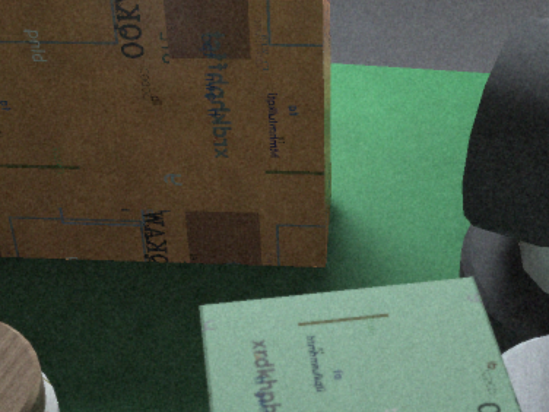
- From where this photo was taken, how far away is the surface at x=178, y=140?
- 593 mm
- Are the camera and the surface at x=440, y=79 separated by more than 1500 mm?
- no
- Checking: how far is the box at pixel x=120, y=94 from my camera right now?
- 578 mm
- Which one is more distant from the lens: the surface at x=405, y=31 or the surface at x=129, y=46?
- the surface at x=405, y=31
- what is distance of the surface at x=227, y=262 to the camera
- 639 mm
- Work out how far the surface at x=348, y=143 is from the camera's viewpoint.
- 717 mm
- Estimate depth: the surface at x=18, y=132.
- 597 mm
